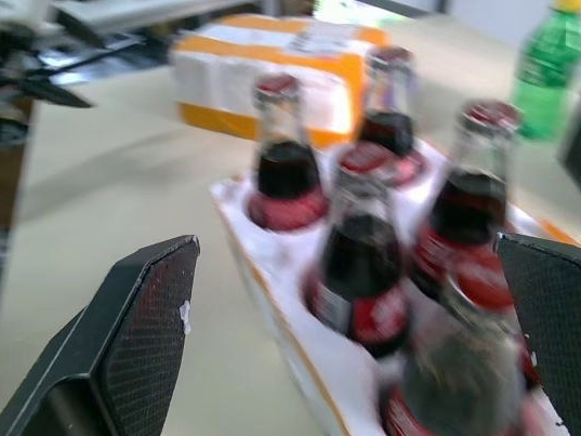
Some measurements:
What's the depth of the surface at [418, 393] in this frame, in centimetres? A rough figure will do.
~17 centimetres.

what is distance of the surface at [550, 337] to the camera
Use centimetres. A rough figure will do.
~8 centimetres.

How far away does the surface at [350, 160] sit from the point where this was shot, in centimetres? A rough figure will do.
~19 centimetres.

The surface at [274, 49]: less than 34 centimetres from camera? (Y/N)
N.

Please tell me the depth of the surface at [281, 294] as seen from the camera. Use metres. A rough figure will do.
~0.24 metres.

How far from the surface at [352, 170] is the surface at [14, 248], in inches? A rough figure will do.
~16 inches.

